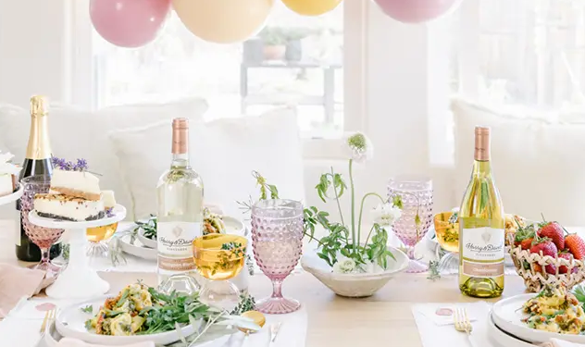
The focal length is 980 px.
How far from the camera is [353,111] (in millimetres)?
3171

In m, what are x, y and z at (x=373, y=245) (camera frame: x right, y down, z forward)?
(0.13, 0.12, 1.57)

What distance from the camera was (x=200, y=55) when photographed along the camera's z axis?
3.26 meters

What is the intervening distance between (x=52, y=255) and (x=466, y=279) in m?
0.76

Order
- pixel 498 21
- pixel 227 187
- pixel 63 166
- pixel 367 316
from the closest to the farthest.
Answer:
pixel 367 316 → pixel 63 166 → pixel 227 187 → pixel 498 21

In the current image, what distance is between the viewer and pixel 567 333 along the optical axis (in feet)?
4.16

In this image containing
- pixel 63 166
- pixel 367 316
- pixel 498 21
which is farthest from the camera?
pixel 498 21

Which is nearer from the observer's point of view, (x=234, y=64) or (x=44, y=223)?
(x=44, y=223)

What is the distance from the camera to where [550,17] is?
10.4 ft

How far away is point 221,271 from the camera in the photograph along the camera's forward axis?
1.46 m

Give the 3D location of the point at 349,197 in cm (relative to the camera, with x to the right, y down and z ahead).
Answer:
(17, 7, 292)

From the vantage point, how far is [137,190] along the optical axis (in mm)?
2679

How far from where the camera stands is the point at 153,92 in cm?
327

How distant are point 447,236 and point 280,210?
454mm

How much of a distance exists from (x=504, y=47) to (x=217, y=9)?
1.17 m

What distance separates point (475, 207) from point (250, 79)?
70.7 inches

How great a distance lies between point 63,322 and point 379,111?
192 centimetres

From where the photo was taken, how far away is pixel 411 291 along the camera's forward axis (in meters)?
1.61

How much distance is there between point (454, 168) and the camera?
10.1 feet

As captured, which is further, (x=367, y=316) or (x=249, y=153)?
(x=249, y=153)

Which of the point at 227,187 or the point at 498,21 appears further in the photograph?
the point at 498,21

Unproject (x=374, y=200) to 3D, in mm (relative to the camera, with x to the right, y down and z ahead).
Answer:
(257, 84, 3053)

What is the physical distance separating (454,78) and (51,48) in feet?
4.26
